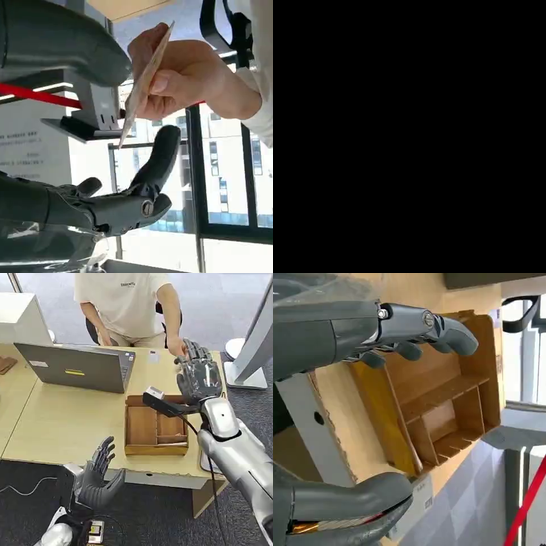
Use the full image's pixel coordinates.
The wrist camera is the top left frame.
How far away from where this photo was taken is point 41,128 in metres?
3.25

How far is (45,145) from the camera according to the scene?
3.24 m

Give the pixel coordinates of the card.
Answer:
(144, 83)

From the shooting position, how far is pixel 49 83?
126.11 inches

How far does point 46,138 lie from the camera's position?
3228 millimetres

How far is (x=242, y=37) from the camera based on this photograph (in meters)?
1.10

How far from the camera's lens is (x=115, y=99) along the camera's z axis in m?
1.50

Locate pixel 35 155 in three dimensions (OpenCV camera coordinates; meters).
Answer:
(-1.387, 0.268, 3.302)

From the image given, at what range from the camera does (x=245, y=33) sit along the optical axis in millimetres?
1096

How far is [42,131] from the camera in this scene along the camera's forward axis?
3247 mm
